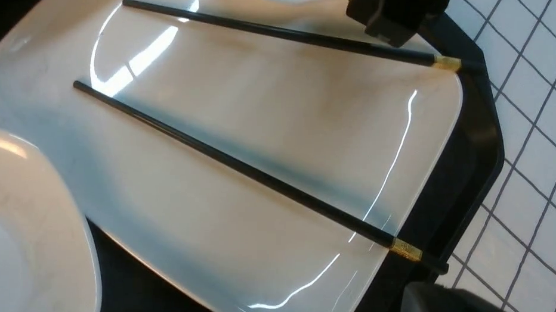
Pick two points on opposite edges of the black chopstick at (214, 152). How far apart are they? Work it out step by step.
Actual size ≈ 24.0 cm
Edges: (74, 81), (446, 271)
Size in the image = sqrt((446 - 74)^2 + (271 - 81)^2) = 418 px
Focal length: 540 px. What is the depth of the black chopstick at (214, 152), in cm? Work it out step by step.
Distance = focal length * actual size / size in the image = 540 * 24.0 / 418 = 31.0 cm
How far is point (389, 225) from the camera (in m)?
0.332
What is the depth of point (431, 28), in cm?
38.2
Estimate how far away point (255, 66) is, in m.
0.338
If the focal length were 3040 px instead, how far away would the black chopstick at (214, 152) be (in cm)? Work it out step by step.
Distance = focal length * actual size / size in the image = 3040 * 24.0 / 418 = 174.5 cm
